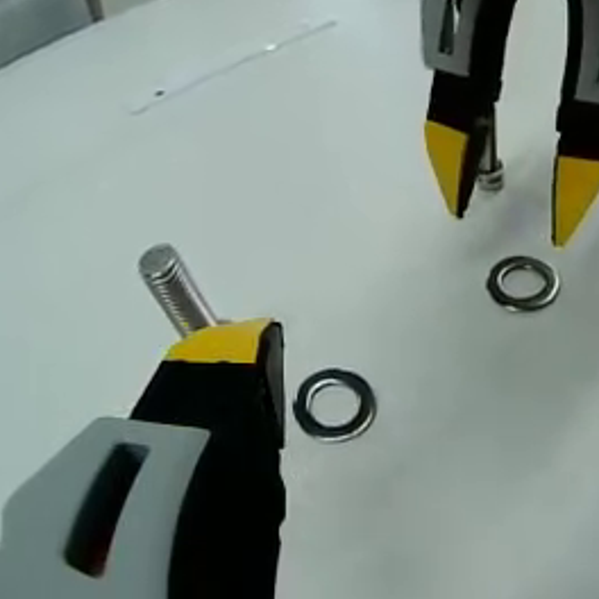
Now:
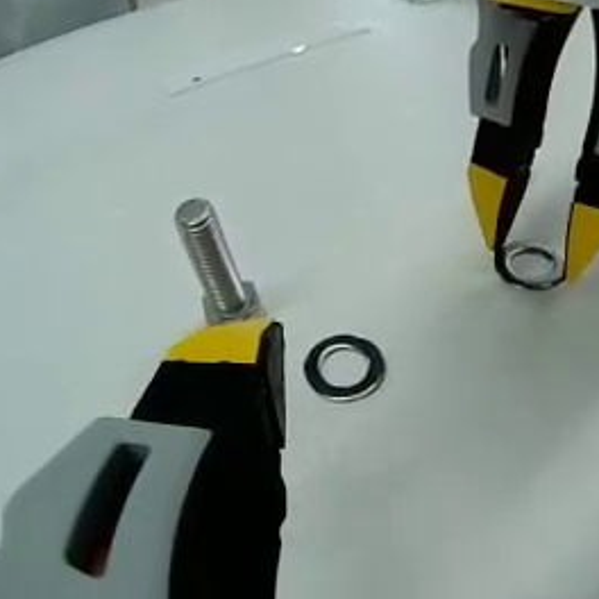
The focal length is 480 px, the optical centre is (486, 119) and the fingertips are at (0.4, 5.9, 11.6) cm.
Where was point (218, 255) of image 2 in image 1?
[190, 300]
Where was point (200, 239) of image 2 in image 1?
[168, 289]
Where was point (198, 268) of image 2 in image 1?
[170, 315]
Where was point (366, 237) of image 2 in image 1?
[343, 251]
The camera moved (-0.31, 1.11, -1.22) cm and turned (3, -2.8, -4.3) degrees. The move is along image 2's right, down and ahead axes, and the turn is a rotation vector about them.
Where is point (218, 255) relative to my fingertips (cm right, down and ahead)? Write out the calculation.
Same point in image 1: (190, 300)
Lens distortion: too large to triangulate
Depth ~ 17.7 cm
Right of the camera ~ -11.5 cm
Down from the camera ~ 5.8 cm
From the fingertips = (right, down, depth) - fingertips = (-11.5, 5.8, 17.7) - (0.4, 5.9, 11.6) = (-11.9, -0.1, 6.1) cm
Would closing now pinch that exact spot? no
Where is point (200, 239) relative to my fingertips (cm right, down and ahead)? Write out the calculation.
Same point in image 1: (168, 289)
Lens distortion: too large to triangulate
Depth ~ 16.8 cm
Right of the camera ~ -11.7 cm
Down from the camera ~ 4.9 cm
From the fingertips = (right, down, depth) - fingertips = (-11.7, 4.9, 16.8) - (0.4, 5.9, 11.6) = (-12.1, -1.0, 5.2) cm
Would closing now pinch that exact spot? no
